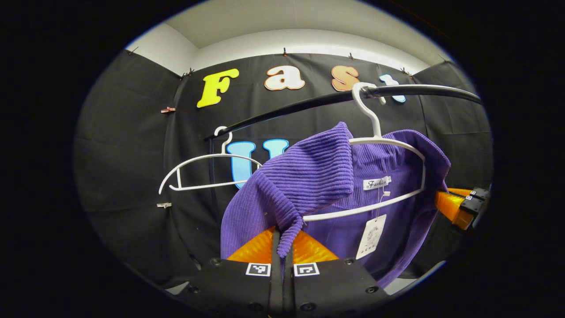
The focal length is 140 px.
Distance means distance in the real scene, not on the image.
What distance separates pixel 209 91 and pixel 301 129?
26.71 inches

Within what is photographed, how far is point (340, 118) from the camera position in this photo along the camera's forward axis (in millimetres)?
696

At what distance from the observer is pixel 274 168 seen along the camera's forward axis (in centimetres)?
12.6

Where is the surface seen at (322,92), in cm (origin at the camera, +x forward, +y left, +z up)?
(71.3, -23.7, 45.6)

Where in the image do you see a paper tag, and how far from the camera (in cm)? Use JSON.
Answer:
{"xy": [372, 236], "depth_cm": 16.5}

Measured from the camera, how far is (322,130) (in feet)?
2.313

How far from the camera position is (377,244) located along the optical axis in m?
0.171

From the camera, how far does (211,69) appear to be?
0.767 meters

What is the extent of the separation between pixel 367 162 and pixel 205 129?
2.771ft

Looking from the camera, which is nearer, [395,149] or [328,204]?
[328,204]

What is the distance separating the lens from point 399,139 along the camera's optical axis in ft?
0.556

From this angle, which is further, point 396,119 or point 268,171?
point 396,119

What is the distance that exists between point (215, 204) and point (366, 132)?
849 mm

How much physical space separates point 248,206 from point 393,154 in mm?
221

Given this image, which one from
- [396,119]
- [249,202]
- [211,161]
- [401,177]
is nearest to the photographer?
[249,202]

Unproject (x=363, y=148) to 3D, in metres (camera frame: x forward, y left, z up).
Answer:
(0.184, -0.120, 0.020)

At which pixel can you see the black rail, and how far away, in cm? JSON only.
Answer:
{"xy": [308, 106], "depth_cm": 21.1}

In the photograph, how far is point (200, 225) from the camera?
74.0 centimetres

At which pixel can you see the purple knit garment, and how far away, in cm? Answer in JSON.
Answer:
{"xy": [379, 167], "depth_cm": 17.8}

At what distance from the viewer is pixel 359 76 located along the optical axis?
2.242 feet
